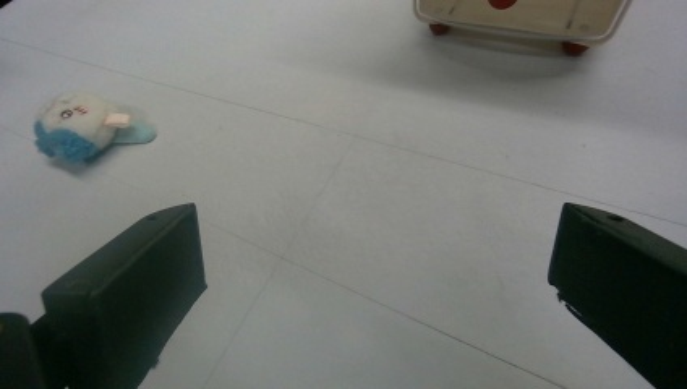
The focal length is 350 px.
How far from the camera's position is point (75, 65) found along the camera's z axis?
346 millimetres

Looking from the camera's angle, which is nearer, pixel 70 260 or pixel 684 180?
pixel 684 180

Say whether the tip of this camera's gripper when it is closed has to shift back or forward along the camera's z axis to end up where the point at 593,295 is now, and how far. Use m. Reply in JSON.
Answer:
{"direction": "back", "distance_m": 0.033}

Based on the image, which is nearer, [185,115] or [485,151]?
[485,151]

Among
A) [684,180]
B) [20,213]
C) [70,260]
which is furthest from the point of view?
[20,213]

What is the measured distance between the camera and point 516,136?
208 millimetres

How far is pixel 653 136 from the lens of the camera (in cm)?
19.2

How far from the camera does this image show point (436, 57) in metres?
0.257

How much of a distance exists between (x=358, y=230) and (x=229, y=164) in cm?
10.4

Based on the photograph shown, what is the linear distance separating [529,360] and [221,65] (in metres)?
0.299

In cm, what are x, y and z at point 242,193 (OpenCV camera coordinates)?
(-6.3, 0.0, 22.2)

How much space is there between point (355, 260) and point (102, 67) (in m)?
0.320

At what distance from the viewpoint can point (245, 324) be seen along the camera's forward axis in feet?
0.584

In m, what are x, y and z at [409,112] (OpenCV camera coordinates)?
(0.044, -0.054, 0.233)

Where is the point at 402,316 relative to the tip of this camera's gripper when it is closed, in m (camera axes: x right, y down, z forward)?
(0.019, 0.052, 0.054)

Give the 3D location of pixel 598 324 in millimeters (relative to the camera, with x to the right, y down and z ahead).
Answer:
(57, 29, 78)

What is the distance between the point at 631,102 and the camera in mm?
207

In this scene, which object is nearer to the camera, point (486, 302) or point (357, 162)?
point (486, 302)

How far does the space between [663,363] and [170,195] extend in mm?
243

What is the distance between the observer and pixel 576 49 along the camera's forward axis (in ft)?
0.749

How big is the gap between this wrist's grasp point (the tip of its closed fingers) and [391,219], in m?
0.084

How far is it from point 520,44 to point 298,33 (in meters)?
0.177

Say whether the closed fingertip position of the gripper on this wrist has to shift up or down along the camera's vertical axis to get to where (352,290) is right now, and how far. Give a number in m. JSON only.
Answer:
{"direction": "down", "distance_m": 0.042}

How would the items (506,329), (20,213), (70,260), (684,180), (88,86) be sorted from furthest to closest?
(88,86), (20,213), (70,260), (684,180), (506,329)

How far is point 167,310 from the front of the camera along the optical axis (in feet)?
0.245

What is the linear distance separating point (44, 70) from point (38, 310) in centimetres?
27.0

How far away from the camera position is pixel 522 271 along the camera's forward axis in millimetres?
167
